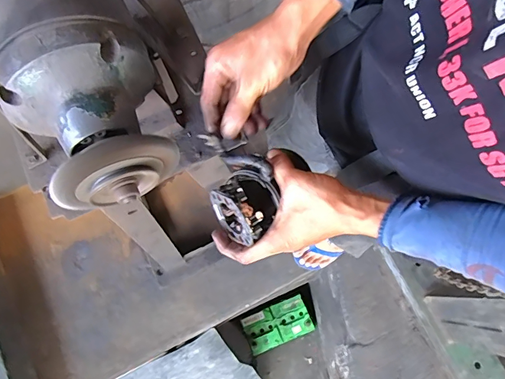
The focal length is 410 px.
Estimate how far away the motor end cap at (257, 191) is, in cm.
43.5
